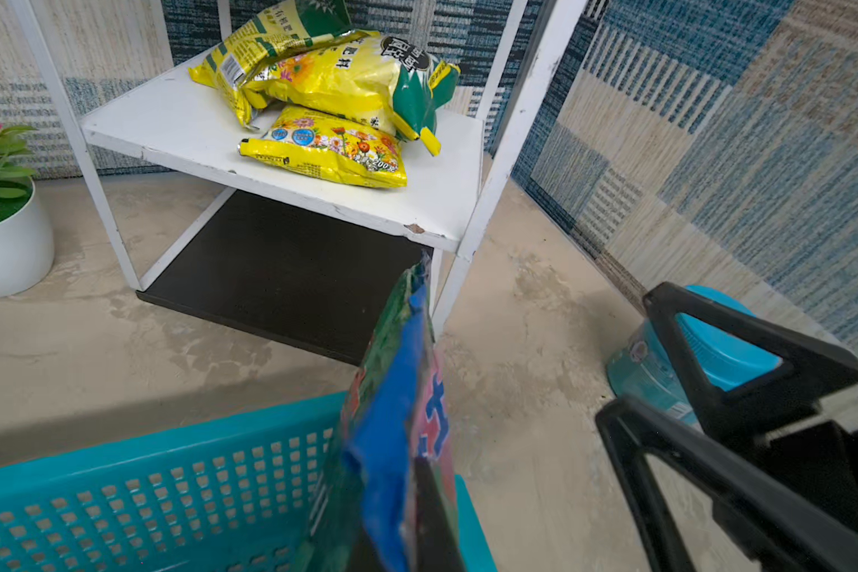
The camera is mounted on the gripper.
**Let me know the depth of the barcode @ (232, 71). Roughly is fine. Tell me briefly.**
Looks like 272 millimetres.

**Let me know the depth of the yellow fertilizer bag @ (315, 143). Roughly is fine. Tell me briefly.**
Looks like 247 millimetres.

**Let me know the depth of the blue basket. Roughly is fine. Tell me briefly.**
Looks like 220 millimetres.

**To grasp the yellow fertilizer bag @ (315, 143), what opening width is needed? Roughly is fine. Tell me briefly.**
43 millimetres wide.

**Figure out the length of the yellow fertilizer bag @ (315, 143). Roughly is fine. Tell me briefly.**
Approximately 91 millimetres.

